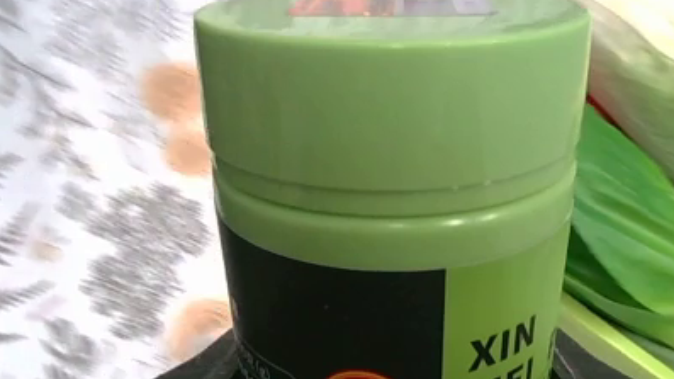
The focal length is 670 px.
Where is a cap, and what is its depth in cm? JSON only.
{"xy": [435, 94], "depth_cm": 6.5}
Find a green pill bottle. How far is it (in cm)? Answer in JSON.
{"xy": [391, 119], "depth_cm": 6.6}
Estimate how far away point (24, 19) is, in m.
0.373
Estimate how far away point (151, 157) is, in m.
0.365
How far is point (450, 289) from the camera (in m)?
0.077
